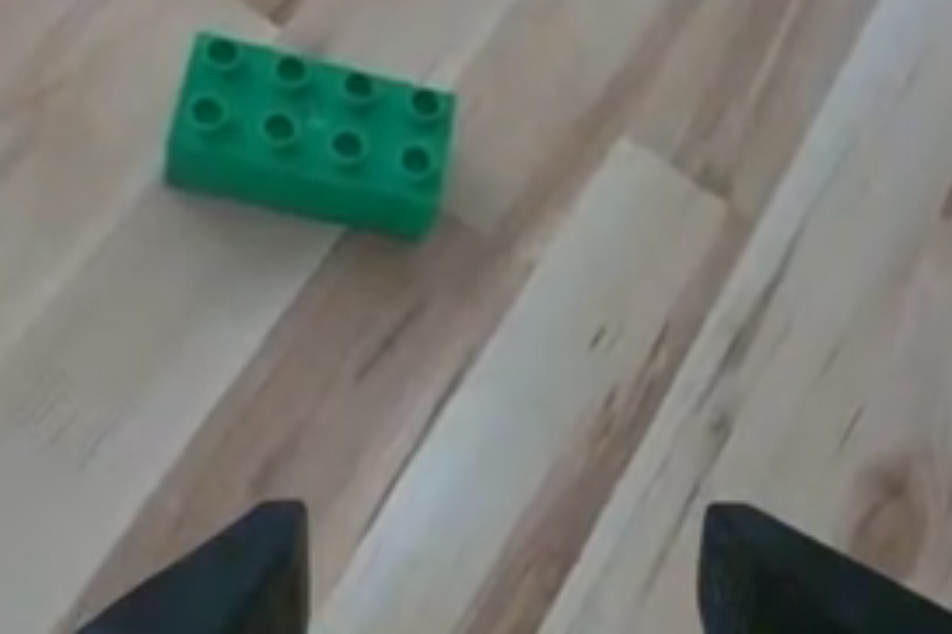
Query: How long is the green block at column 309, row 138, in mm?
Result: 63
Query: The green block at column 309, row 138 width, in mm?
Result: 36
